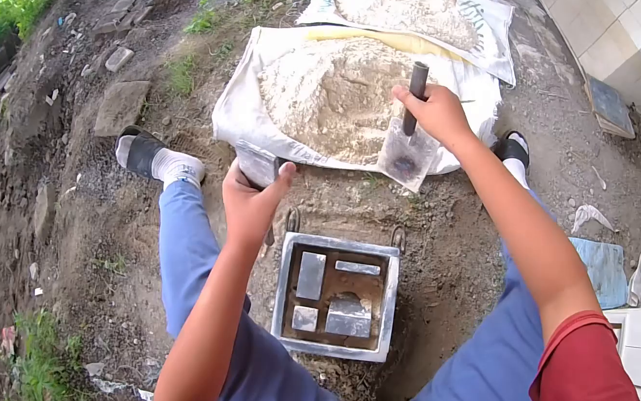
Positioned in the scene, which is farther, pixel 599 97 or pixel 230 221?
pixel 599 97

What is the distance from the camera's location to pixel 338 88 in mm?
798

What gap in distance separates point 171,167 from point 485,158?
658 millimetres

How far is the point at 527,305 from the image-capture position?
13.53 inches

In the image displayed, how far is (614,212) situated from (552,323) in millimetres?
1000

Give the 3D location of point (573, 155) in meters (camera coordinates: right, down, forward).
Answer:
(0.923, -0.202, 0.803)

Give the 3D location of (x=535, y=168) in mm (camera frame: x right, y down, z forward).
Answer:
(695, -127, 789)

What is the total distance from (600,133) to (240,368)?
150.0 cm

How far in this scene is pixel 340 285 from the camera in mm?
652

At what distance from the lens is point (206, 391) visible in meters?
0.286

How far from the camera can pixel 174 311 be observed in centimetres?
37.4

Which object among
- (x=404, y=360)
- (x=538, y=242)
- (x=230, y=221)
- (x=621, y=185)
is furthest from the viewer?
(x=621, y=185)

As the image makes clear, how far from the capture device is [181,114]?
0.863 m

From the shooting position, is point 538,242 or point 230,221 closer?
point 538,242

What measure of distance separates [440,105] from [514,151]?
52.2 cm

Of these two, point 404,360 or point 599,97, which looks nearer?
point 404,360

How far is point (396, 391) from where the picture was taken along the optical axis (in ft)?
2.030

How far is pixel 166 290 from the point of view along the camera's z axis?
0.413 metres

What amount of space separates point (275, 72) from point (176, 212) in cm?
52.5

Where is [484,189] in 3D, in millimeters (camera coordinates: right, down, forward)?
(217, -19, 354)

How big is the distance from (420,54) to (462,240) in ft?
2.099

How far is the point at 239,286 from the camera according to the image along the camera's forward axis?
36.2 centimetres

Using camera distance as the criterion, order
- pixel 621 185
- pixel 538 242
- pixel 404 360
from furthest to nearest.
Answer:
pixel 621 185 → pixel 404 360 → pixel 538 242
